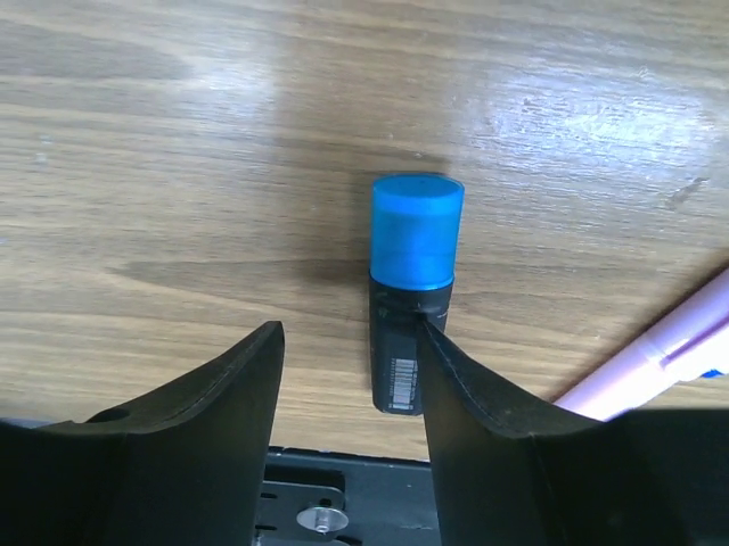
- real distance the point at (345,67) to the point at (366,463): 19.4 cm
- depth separation the point at (345,67) to the point at (541,275): 4.0 cm
- camera range to the point at (627,167): 13.1 cm
- depth at the point at (240,159): 13.3 cm
- viewer distance to the point at (507,55): 11.4 cm
- sensor-to-point at (366,463) distance: 23.5 cm
- the point at (406,198) depth value: 12.1 cm
